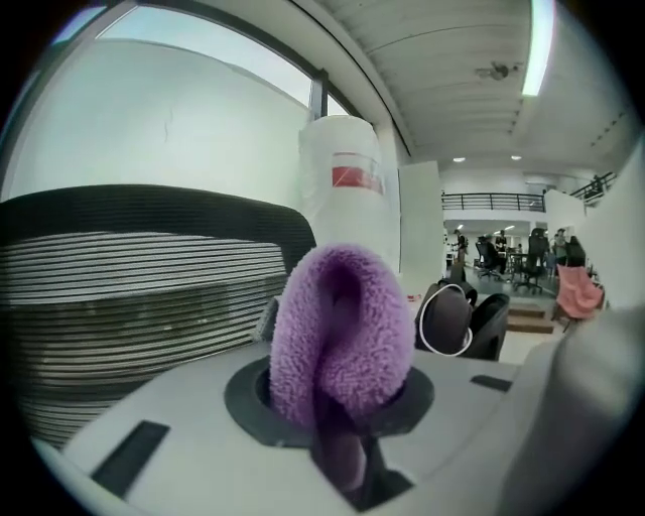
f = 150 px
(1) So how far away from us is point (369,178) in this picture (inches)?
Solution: approximately 14.9 in
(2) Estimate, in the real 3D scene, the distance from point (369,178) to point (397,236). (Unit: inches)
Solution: approximately 52.4 in
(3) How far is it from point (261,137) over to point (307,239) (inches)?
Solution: approximately 36.0 in
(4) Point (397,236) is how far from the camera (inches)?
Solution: approximately 60.3 in
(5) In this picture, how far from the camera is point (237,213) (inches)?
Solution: approximately 5.0 in
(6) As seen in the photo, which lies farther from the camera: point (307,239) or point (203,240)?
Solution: point (307,239)
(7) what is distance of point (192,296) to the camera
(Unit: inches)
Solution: approximately 3.6 in
